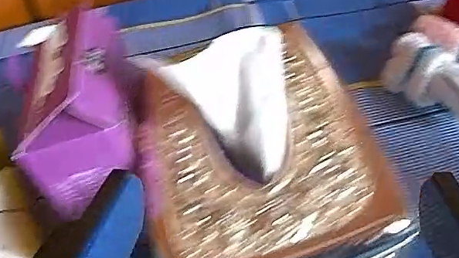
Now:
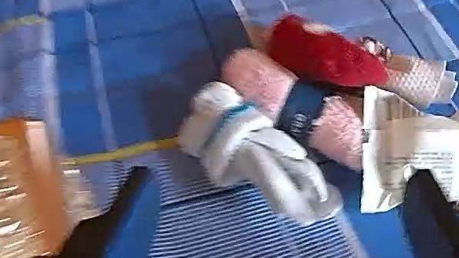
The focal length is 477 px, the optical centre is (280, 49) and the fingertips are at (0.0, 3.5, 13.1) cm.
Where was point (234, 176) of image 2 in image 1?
[430, 98]
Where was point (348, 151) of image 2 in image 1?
out of view
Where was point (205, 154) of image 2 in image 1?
[408, 81]
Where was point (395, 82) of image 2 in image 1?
out of view
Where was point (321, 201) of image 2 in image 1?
out of view
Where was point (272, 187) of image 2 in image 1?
out of view
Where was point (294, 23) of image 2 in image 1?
out of view
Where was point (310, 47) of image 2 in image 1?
out of view
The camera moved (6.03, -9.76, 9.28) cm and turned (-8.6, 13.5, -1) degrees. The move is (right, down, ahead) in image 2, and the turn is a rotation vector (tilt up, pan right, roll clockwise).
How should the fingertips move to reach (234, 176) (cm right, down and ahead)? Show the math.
In image 1: (430, 98)
Lens distortion: small
Without the rotation = (430, 98) rotated by (8.6, -13.5, 1) degrees = (312, 27)
Shift in y = 27 − 176 = -149 px
Pixels from centre = 27 − 49 = -22 px
Depth = (focal length × move down − pixels from centre × move ahead) / shift = (477 × (-9.76) − (-22) × 9.28) / (-149) = (-4655.52 − (-204.16)) / (-149) = -4451.36 / (-149) = 29.9 cm
Right of the camera ≈ -3.0 cm
Down from the camera ≈ 8.2 cm
From the fingertips = (right, down, depth) − fingertips = (-3.0, 8.2, 29.9) − (0.0, 3.5, 13.1) = (-3.0, 4.7, 16.8) cm
Is that point where the fingertips would close? no
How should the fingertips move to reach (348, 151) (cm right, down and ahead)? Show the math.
In image 1: out of view, so can't triangulate
Depth by eye ≈ 30.8 cm
Right of the camera ≈ 4.5 cm
Down from the camera ≈ 6.8 cm
From the fingertips = (right, down, depth) − fingertips = (4.5, 6.8, 30.8) − (0.0, 3.5, 13.1) = (4.5, 3.3, 17.7) cm
Is that point where the fingertips would close? no
